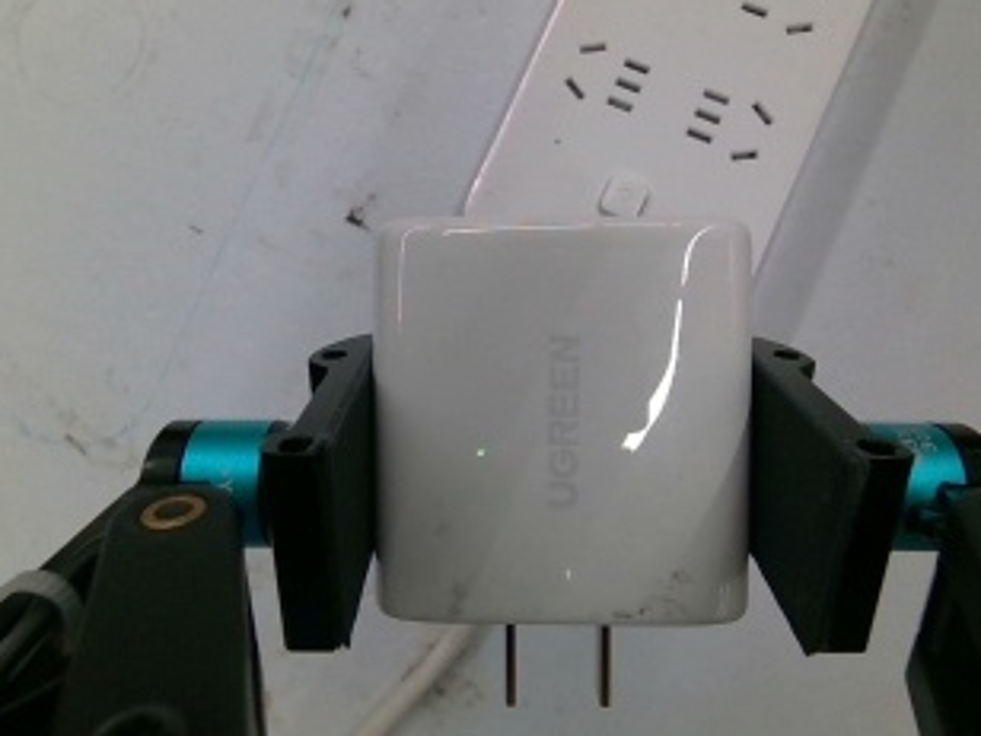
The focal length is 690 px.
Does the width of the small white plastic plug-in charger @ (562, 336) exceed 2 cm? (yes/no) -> yes
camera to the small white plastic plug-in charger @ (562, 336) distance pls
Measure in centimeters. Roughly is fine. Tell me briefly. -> The camera is separated from the small white plastic plug-in charger @ (562, 336) by 9 cm.
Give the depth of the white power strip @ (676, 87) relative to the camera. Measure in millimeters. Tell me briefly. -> The white power strip @ (676, 87) appears at a camera distance of 207 mm.
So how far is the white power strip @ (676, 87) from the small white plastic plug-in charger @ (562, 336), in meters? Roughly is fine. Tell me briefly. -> Straight-line distance, the white power strip @ (676, 87) to the small white plastic plug-in charger @ (562, 336): 0.15 m.
